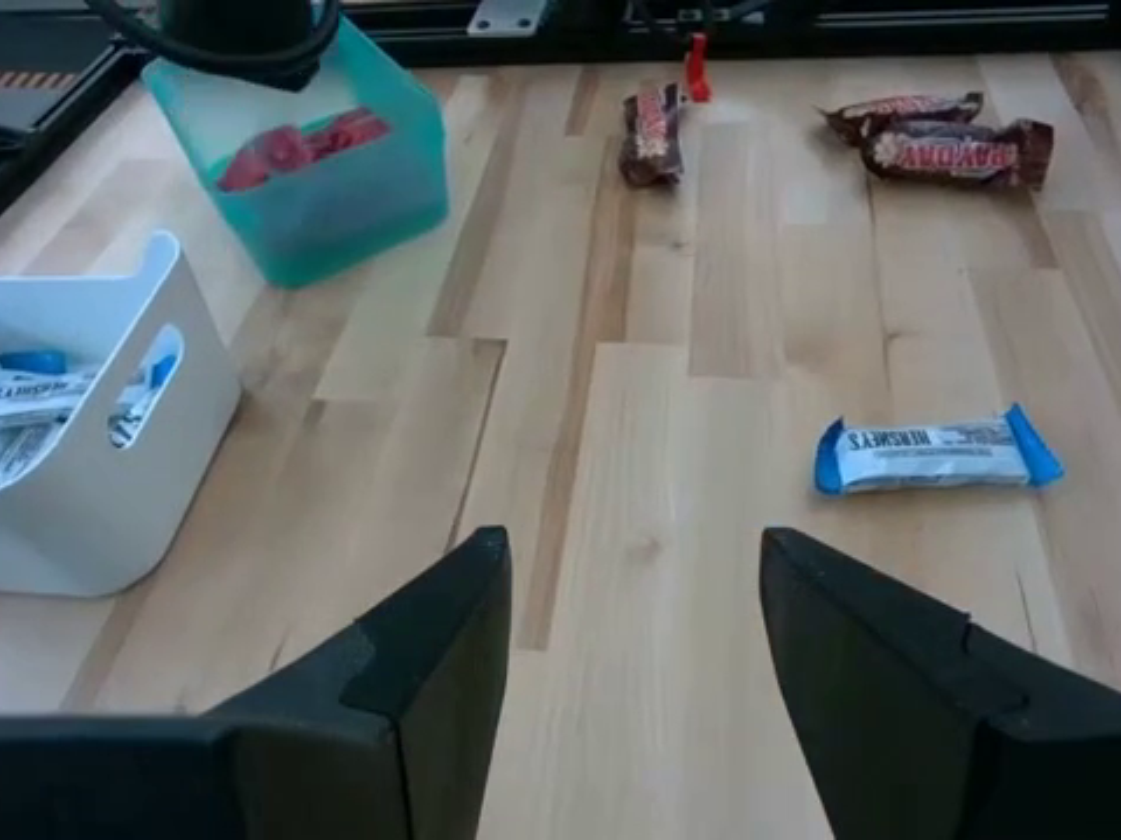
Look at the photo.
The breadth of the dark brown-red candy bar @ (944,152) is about 1.2 in.
